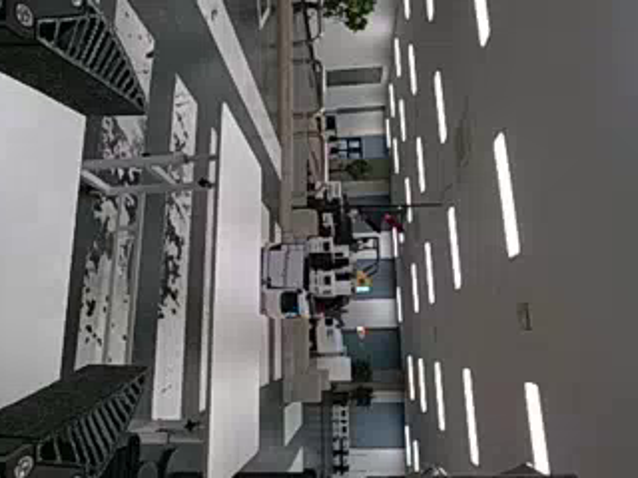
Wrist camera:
Is it the case that the surface at (481, 174) is closer to the camera than the surface at (104, 311)? Return JSON.
Answer:
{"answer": false}
For the log: distance between the surface at (477, 343) and the surface at (451, 156) (m)? Roughly is fine. Return JSON.
Answer:
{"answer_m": 2.8}
Tell me the distance between the camera and the surface at (477, 343). I need it in m. Roughly is fine. Return JSON.
Answer:
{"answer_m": 5.7}
i need the depth for the surface at (451, 156)
I need it in m. Roughly is fine. Return JSON.
Answer:
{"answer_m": 6.7}
